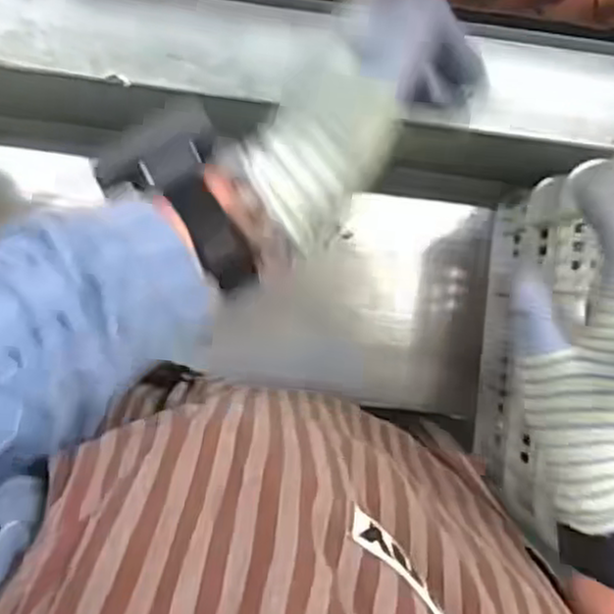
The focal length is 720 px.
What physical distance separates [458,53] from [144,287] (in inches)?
8.29

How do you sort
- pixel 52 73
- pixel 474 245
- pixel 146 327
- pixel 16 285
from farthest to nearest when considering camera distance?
pixel 474 245, pixel 52 73, pixel 146 327, pixel 16 285

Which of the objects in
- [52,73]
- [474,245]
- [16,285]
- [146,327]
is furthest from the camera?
[474,245]

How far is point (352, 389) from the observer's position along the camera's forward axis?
0.877 meters

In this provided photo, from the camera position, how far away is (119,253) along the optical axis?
1.154 feet

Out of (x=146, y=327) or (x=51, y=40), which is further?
(x=51, y=40)

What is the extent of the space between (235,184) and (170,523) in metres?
0.177

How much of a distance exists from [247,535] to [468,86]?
0.281m

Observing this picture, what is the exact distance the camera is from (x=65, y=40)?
0.603 meters

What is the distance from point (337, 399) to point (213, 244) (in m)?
0.229

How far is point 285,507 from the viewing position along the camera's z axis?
0.265 meters

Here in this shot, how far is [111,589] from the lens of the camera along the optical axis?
8.99 inches

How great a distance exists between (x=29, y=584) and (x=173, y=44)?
50.2 centimetres

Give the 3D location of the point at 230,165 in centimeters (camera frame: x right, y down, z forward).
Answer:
(-4.2, -7.6, 37.4)

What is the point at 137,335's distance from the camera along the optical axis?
15.08 inches

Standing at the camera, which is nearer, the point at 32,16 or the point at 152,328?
the point at 152,328

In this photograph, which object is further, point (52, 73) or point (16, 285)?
point (52, 73)

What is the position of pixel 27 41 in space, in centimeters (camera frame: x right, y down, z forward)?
(-24.4, -23.2, 59.7)

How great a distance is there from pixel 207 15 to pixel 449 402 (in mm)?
517

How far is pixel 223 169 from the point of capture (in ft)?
1.222

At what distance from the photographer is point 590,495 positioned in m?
0.395

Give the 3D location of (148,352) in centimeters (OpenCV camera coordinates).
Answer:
(-8.8, 2.3, 39.6)

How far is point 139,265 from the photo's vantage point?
357mm
